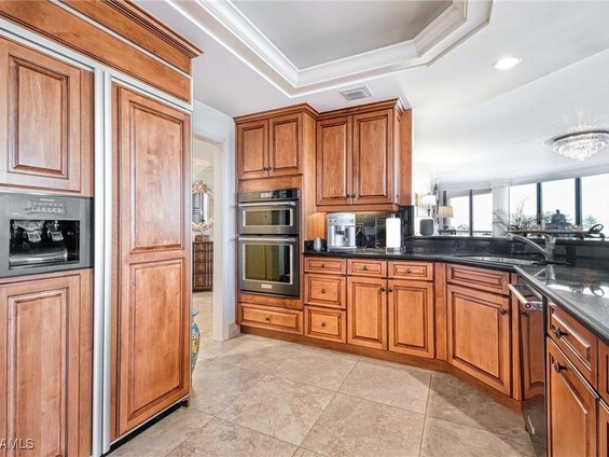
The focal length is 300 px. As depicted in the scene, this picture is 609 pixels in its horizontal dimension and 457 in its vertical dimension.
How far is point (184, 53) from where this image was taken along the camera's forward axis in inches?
77.8

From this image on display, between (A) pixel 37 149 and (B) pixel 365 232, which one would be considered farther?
(B) pixel 365 232

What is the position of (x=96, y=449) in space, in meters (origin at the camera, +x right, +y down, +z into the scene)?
(-1.02, 1.08, 1.47)

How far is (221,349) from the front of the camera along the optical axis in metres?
2.95

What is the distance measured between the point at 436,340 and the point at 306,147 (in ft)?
7.01

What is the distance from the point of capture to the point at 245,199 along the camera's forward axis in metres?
3.28

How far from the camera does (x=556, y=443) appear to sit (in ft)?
3.98

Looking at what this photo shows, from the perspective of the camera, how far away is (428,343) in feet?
8.20

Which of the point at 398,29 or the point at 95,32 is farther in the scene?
the point at 398,29

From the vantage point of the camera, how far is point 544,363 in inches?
52.8

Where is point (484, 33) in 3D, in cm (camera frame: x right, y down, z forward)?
(110, -119, 184)

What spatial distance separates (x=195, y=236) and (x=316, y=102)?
422 centimetres

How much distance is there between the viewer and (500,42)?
193cm

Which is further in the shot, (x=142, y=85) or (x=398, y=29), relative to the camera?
(x=398, y=29)

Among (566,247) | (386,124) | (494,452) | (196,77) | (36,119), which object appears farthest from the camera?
(386,124)

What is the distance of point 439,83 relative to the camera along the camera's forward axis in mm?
2543

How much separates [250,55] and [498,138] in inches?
191

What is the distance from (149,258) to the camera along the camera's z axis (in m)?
1.73

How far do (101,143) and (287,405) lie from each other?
1898 mm

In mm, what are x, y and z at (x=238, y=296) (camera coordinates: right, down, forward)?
(-729, 758, 3341)

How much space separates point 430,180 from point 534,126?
11.5ft

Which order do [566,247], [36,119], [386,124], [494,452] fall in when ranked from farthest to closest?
[386,124] → [566,247] → [494,452] → [36,119]

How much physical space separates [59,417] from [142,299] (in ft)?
1.96
